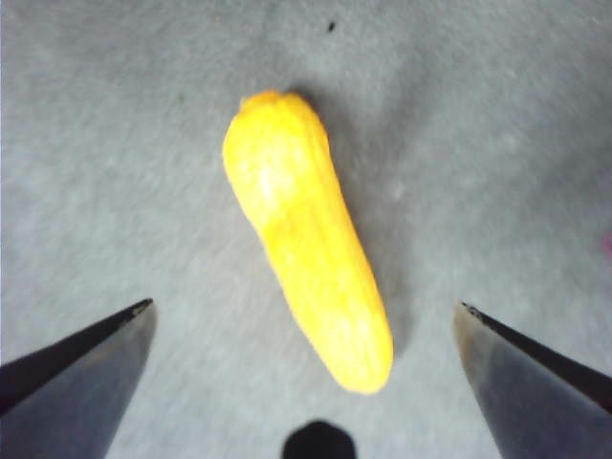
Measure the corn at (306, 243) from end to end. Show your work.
Physical span ≈ 13.2 cm
Edges: (257, 95), (355, 391)
Apparent span = √((355 - 257)² + (391 - 95)²) = 312 px
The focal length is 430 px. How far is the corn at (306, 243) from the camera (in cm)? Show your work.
Depth = focal length × physical span / apparent span = 430 × 13.2 / 312 = 18.2 cm
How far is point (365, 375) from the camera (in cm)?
18.1
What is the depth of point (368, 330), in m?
0.177
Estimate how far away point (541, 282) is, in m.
0.203
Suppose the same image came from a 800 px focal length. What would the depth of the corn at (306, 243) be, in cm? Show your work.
Depth = focal length × physical span / apparent span = 800 × 13.2 / 312 = 33.8 cm
